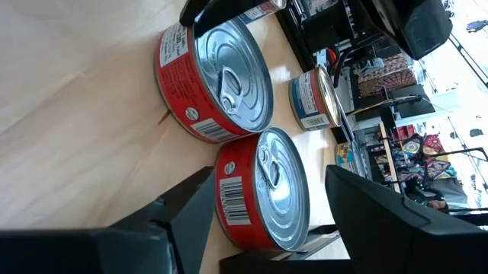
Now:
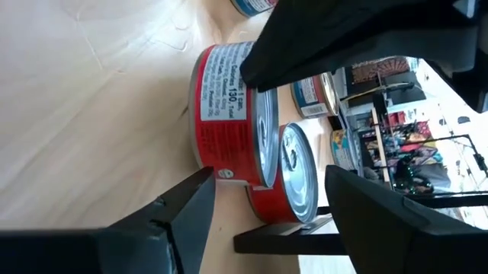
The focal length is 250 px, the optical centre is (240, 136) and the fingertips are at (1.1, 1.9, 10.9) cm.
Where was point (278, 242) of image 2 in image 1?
[268, 266]
